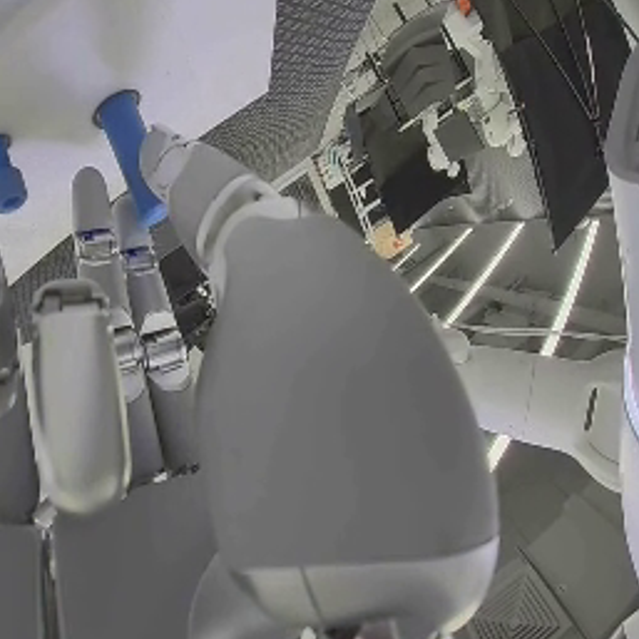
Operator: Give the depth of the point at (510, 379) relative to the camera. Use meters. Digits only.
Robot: 0.403
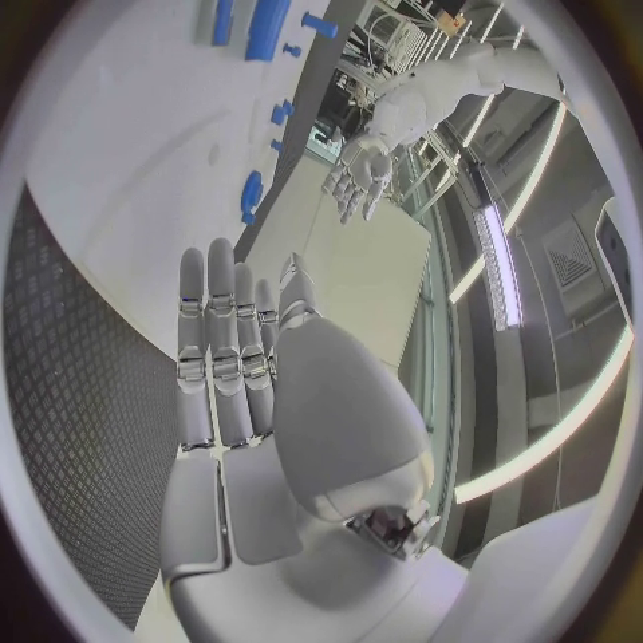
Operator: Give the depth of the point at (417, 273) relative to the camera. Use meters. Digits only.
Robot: 1.255
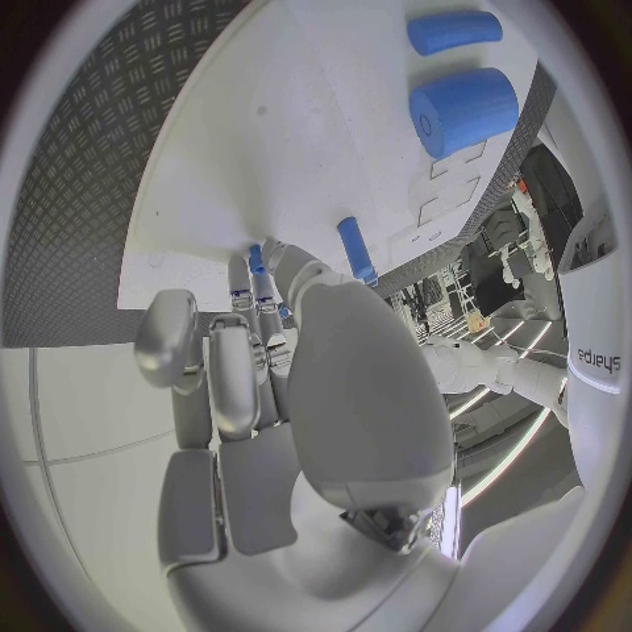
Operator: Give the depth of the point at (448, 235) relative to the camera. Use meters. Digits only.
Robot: 0.244
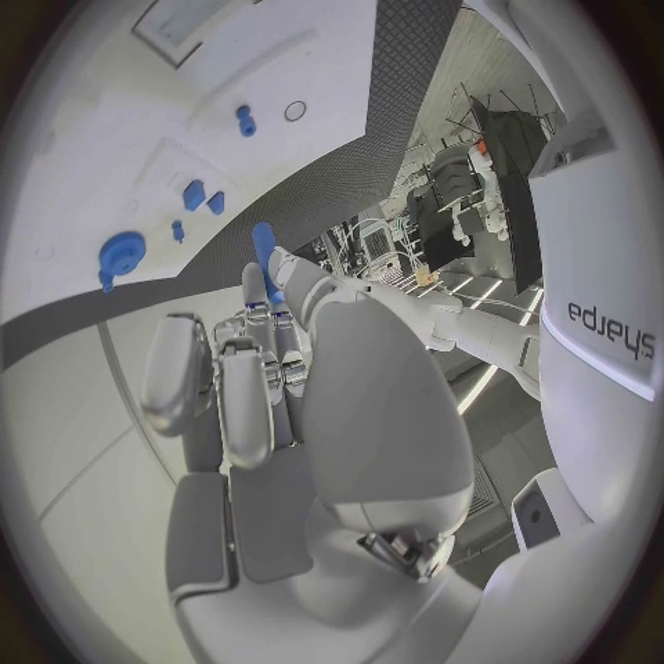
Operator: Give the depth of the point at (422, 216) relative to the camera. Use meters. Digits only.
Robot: 2.178
